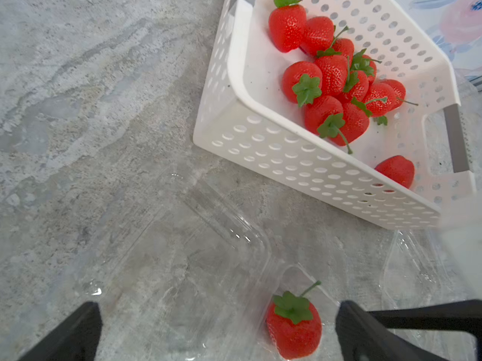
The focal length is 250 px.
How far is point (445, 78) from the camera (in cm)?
31.1
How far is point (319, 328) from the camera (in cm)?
18.4
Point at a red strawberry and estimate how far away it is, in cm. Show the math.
Pixel: (294, 325)
Opposite edges: (266, 321), (320, 319)
Size in pixels = √((320 - 266)² + (321 - 319)²) = 54 px
Actual size ≈ 4.0 cm
Depth = focal length · actual size / size in pixels = 250 · 4.0 / 54 = 18.5 cm
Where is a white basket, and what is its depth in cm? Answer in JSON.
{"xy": [249, 122], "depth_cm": 14.7}
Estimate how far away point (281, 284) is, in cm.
21.2
